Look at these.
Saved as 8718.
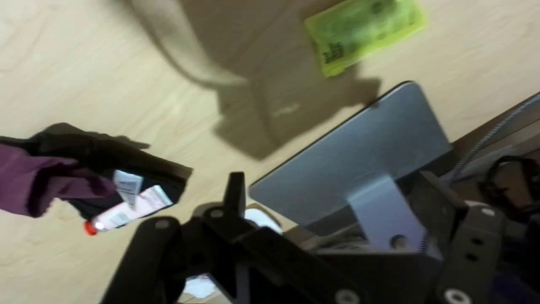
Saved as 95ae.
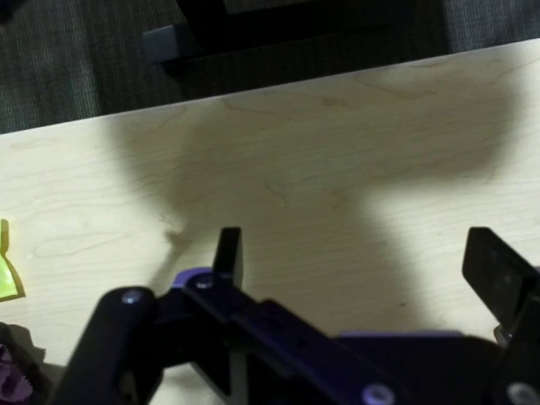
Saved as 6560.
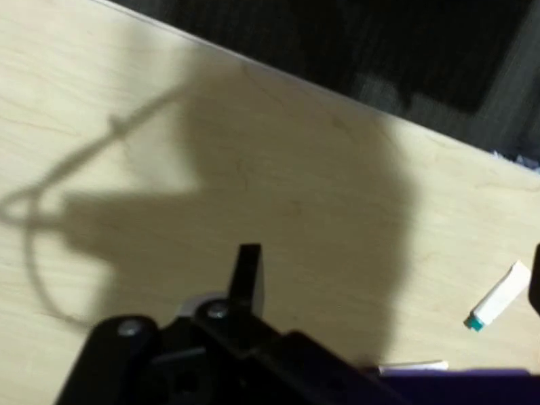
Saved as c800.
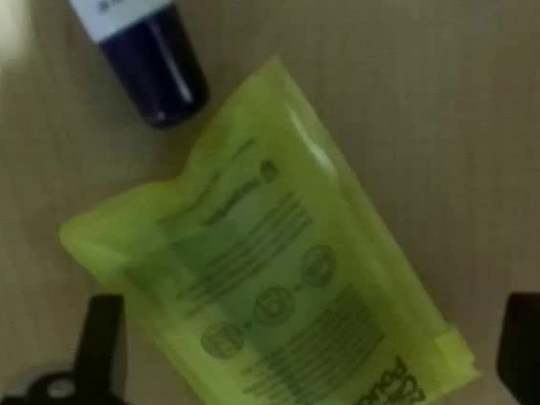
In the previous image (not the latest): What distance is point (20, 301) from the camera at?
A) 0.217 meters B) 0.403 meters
B) 0.403 meters
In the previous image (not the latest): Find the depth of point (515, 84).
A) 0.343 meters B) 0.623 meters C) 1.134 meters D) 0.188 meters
C) 1.134 meters
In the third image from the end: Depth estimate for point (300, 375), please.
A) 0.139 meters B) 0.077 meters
B) 0.077 meters
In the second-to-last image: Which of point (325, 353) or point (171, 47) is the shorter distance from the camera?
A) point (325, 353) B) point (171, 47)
A) point (325, 353)
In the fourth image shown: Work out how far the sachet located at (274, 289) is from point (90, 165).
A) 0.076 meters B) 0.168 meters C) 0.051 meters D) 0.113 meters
C) 0.051 meters
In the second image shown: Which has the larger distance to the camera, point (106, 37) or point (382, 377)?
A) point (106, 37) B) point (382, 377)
A) point (106, 37)
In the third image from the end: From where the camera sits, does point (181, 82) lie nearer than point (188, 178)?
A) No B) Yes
A) No
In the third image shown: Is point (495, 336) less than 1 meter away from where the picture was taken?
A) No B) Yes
B) Yes
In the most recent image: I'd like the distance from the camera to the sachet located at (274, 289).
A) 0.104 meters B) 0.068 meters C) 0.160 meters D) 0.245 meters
C) 0.160 meters
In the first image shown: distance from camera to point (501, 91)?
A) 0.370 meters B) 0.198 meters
A) 0.370 meters
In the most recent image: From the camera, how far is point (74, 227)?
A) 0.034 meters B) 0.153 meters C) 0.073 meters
B) 0.153 meters
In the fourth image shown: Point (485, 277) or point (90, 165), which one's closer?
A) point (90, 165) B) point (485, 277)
A) point (90, 165)
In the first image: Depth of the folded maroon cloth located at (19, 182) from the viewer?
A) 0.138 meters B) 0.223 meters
B) 0.223 meters
